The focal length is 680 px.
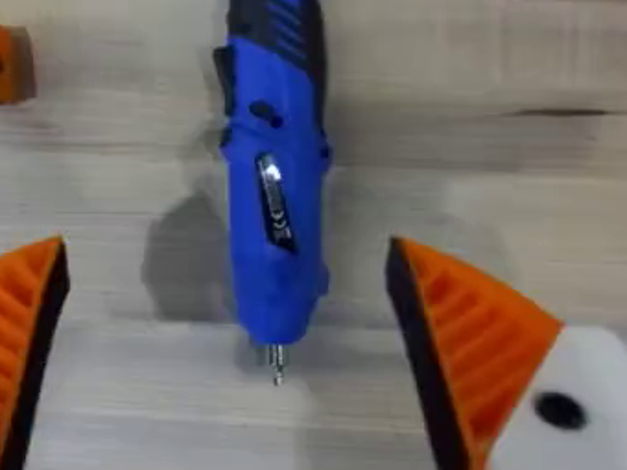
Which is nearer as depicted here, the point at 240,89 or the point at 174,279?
the point at 240,89

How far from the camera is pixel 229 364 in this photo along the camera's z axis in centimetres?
37.2

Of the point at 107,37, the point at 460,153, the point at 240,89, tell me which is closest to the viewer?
the point at 240,89

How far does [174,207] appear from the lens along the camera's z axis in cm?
35.9

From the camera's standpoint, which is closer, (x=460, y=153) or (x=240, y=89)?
(x=240, y=89)

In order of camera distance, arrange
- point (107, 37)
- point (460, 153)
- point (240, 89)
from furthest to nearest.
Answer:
point (460, 153)
point (107, 37)
point (240, 89)

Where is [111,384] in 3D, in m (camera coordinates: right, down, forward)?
(-0.113, 0.084, 0.366)

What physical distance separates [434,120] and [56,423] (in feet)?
0.874

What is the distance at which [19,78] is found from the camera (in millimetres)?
341

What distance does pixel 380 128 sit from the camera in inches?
14.39

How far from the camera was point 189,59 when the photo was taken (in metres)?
0.352

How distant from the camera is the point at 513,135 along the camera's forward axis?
37.2 centimetres

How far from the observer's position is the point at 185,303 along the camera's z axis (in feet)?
1.200

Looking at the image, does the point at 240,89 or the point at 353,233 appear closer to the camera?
the point at 240,89

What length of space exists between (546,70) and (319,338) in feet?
0.607

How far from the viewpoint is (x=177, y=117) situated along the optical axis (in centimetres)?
35.4

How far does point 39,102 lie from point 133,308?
0.123 m

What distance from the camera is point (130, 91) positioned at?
0.350 meters

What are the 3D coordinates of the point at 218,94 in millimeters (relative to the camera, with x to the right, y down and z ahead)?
(-51, -75, 355)

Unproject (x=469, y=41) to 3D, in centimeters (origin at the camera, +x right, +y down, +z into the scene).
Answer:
(8.0, -10.1, 36.5)

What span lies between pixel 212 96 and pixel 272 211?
3.09 inches

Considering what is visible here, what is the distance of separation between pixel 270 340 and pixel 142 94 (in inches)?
5.74

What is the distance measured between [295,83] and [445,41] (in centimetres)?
9.2
